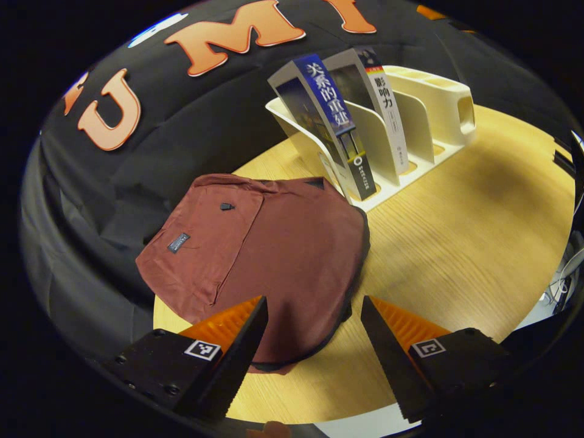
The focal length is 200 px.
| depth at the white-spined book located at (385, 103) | 8 inches |
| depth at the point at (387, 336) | 3 inches |
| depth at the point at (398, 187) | 10 inches |
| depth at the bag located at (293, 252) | 9 inches |
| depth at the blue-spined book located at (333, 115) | 8 inches |
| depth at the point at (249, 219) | 12 inches |
